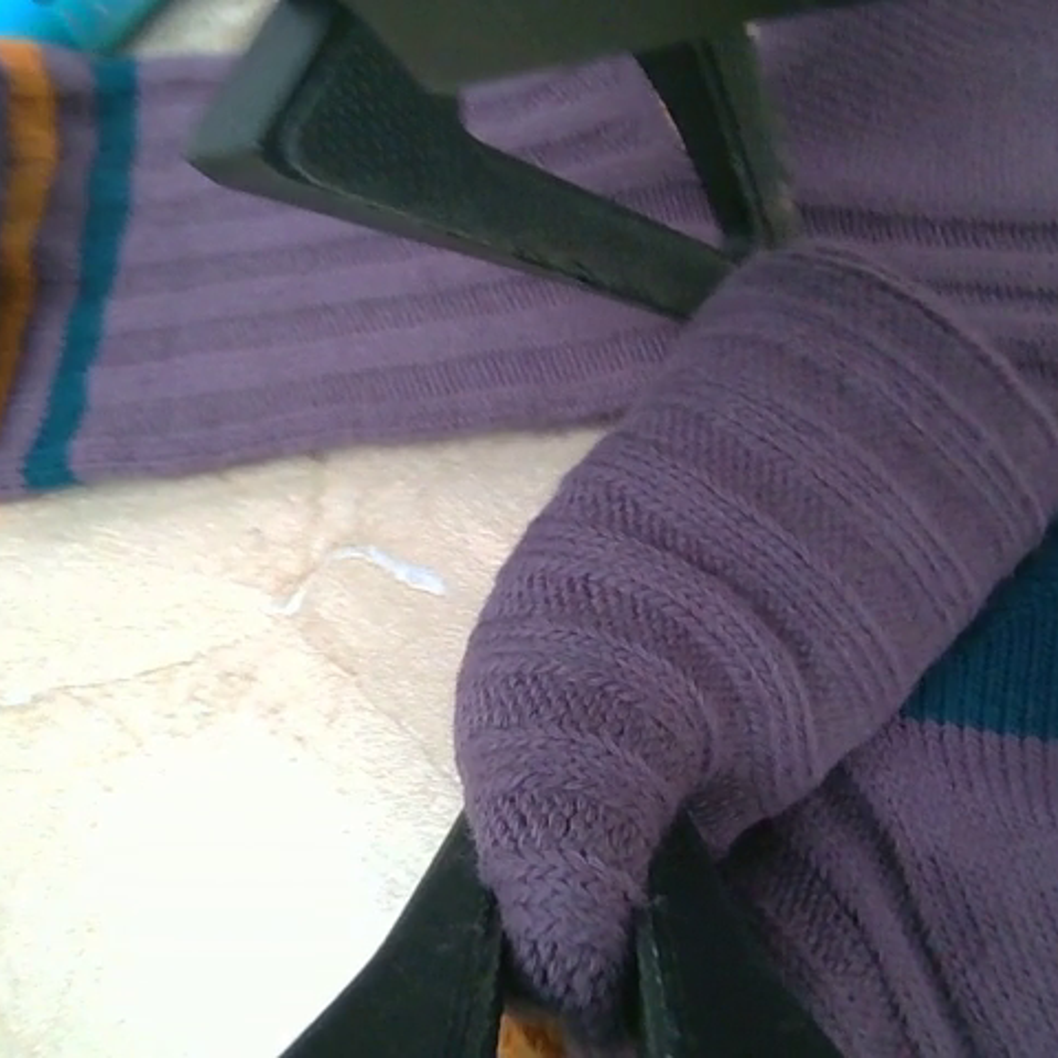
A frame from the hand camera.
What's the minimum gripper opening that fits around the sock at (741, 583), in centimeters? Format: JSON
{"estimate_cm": 4.0}
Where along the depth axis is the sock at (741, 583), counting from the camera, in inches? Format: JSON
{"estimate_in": 3.2}
